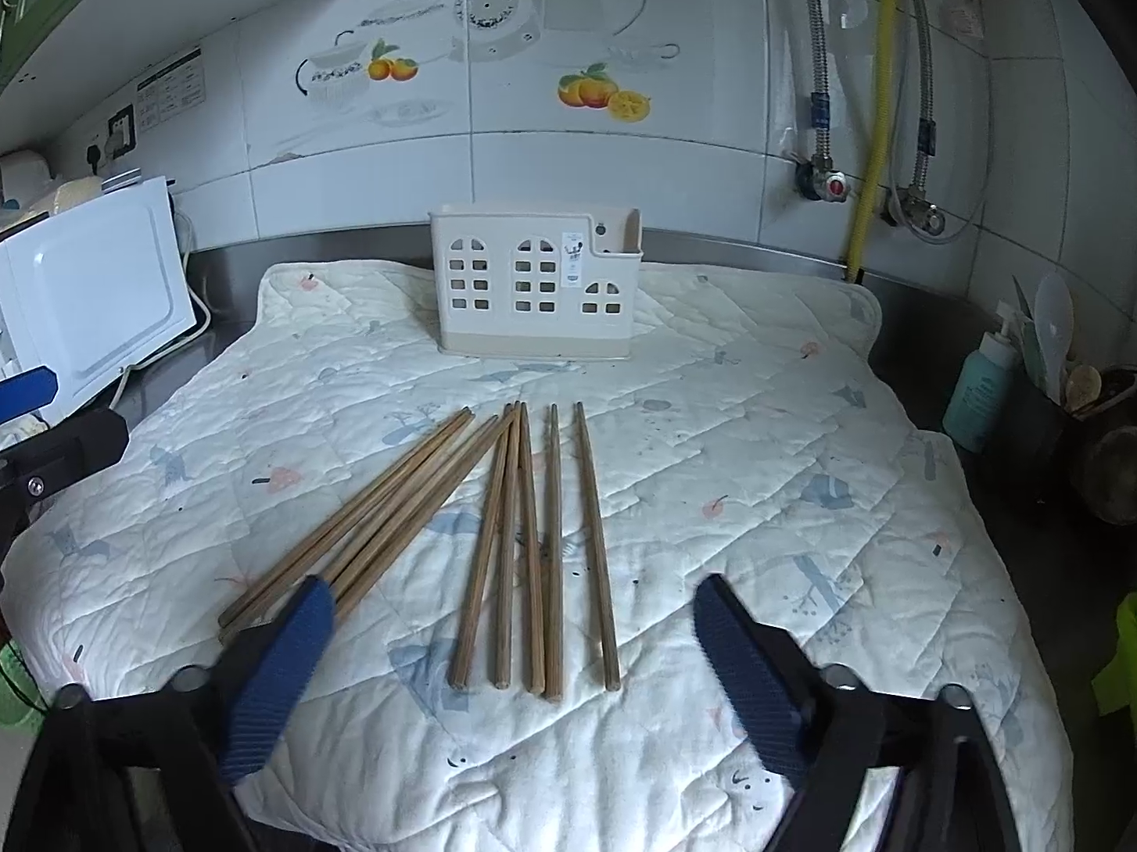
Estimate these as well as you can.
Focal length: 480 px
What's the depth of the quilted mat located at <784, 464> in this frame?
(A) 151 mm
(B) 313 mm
B

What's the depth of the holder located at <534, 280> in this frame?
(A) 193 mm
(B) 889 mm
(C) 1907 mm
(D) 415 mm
D

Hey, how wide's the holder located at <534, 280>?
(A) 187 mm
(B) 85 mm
A

